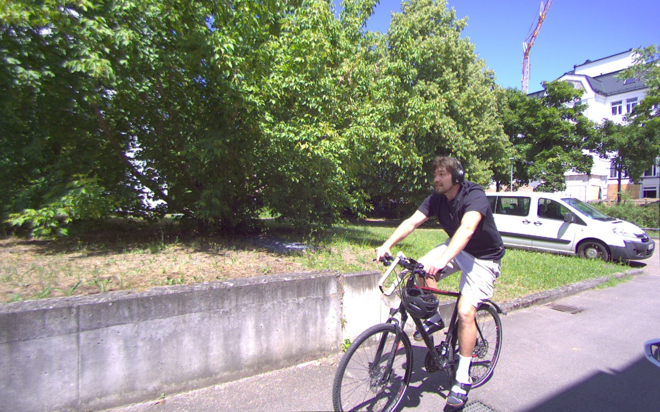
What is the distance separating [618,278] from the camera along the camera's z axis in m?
6.94

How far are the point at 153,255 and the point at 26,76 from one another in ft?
7.79

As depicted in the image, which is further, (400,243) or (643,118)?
(643,118)

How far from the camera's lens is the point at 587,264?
292 inches

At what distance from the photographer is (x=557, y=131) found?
2319 cm

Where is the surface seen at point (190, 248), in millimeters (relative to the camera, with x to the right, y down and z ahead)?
(-1964, 524, 4676)

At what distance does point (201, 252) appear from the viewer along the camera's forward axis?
4321 millimetres

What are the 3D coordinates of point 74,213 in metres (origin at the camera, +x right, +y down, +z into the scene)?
(-3.22, 0.06, 4.22)

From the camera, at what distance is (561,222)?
9325mm

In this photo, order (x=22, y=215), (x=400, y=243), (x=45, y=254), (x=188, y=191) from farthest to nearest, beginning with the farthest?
1. (x=188, y=191)
2. (x=22, y=215)
3. (x=45, y=254)
4. (x=400, y=243)

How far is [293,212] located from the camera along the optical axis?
24.1 feet

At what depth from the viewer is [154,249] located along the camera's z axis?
4.37 metres

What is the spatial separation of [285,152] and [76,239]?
3.47m

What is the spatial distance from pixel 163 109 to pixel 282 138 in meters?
1.79

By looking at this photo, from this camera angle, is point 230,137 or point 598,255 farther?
point 598,255

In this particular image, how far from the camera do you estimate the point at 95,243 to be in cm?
471

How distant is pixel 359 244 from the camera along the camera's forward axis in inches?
256

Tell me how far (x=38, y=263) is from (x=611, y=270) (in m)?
9.60

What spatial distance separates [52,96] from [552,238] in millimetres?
11235

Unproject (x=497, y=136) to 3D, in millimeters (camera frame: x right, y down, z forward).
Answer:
(11651, -4906, 23901)

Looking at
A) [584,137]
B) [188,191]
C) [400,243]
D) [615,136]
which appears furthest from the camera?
[584,137]

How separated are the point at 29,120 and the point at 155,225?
2710 mm

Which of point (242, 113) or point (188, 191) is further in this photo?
point (188, 191)
